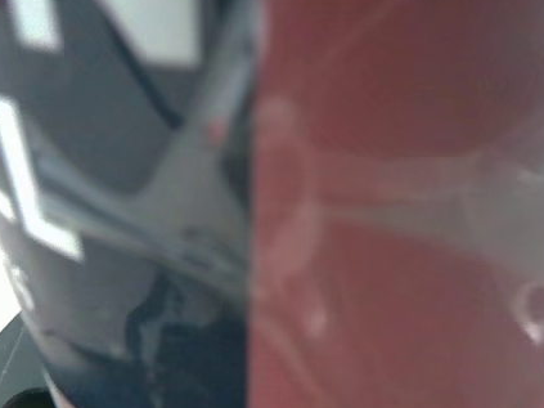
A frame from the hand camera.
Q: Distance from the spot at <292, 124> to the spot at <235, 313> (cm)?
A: Approx. 1.9 cm.
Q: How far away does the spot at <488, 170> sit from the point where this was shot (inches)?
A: Approx. 1.8 in.
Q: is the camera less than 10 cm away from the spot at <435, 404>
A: Yes.
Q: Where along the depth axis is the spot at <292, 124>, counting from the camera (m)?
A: Approx. 0.041 m.
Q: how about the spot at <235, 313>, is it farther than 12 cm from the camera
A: No.
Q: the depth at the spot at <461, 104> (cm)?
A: Approx. 4.3 cm.
